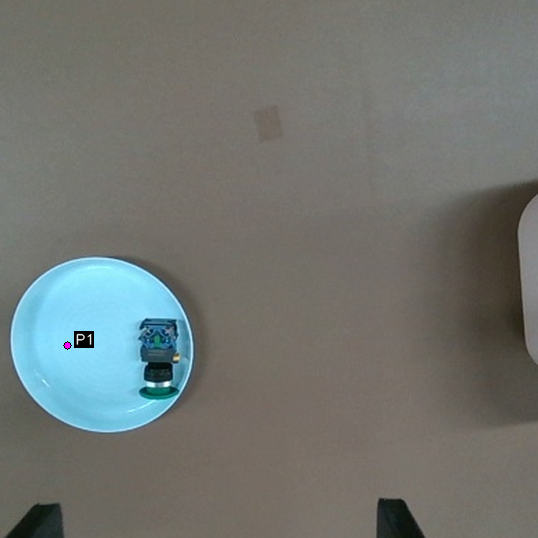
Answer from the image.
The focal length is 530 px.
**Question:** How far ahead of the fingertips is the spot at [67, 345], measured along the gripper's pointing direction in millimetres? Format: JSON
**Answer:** {"estimate_mm": 391}

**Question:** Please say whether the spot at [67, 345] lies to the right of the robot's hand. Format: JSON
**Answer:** {"estimate": false}

